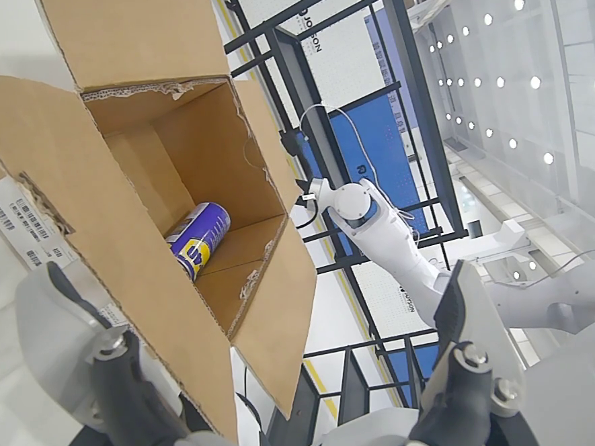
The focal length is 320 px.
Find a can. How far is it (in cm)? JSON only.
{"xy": [197, 234], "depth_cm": 44.7}
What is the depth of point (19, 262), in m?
0.288
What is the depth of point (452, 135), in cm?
603.2
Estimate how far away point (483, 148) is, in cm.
586.6
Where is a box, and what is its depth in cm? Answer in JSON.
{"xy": [122, 4], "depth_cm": 25.7}
